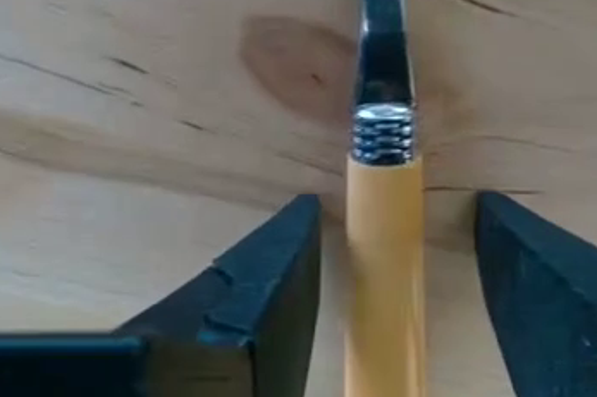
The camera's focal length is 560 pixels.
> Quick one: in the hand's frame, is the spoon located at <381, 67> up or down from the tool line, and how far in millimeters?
up by 33 mm
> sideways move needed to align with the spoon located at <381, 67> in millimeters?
left by 6 mm
